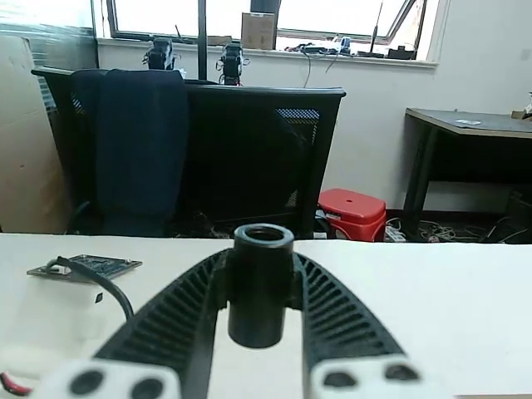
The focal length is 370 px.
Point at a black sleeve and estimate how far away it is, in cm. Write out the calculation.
Pixel: (263, 246)
Edge pixels: (229, 285), (291, 286)
Size in the image = √((291 − 229)² + (286 − 285)²) = 62 px
Real size ≈ 2.1 cm
Depth = focal length × real size ÷ size in the image = 370 × 2.1 ÷ 62 = 12.5 cm
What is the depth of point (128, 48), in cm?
252.0
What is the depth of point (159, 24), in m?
2.614
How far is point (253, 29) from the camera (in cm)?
271.3
